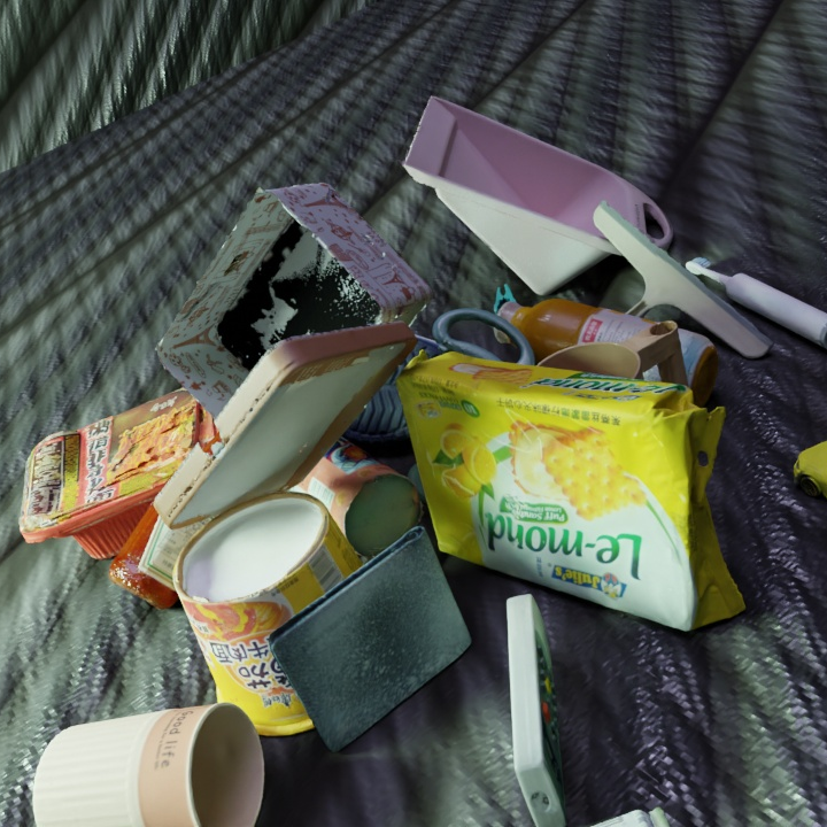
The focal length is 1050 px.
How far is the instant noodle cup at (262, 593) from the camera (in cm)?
70.7
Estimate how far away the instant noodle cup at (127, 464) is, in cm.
94.6
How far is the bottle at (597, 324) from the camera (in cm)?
87.3
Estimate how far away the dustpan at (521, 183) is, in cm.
110.5
